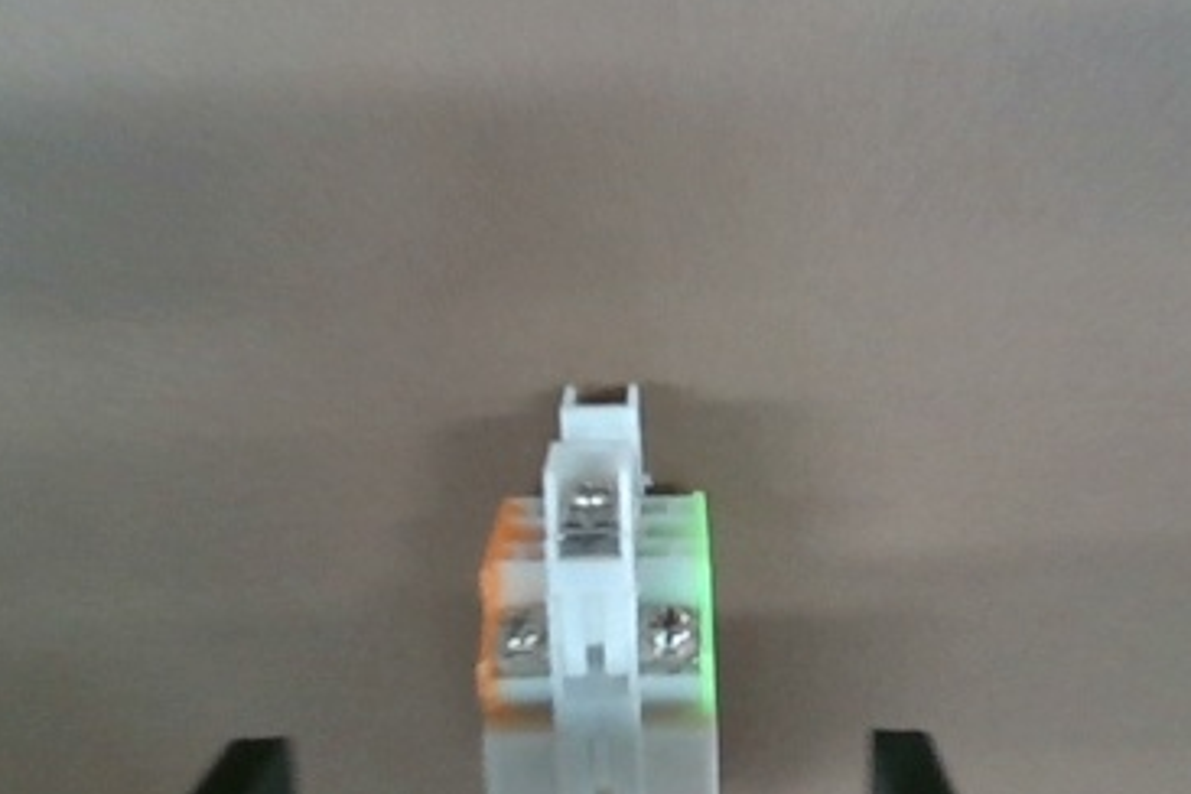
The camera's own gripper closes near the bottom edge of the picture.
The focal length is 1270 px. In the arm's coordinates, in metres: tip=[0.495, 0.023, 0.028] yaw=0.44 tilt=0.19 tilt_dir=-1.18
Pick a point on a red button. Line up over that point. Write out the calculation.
Red button: pixel (610, 655)
Spot straight below the gripper: (585, 787)
Error right in the picture: about 0.004 m
Error up in the picture: about 0.021 m
Picture right, in the arm's axes = (cos(yaw), sin(yaw)) = (cos(0.44), sin(0.44)) = (0.905, 0.426)
Picture up, in the arm's axes = (-sin(yaw), cos(yaw)) = (-0.426, 0.905)
Move = error right * picture right + error up * picture up = 0.004 * (0.905, 0.426) + 0.021 * (-0.426, 0.905) = (-0.005, 0.021) m
Goal = tip + move = (0.495, 0.023) + (-0.005, 0.021) = (0.490, 0.044) m
Length of the move = sqrt((-0.005)^2 + 0.021^2) = 0.022 m
Lined up to begin with (within 0.02 m)? 0.022 >= 0.02, so no
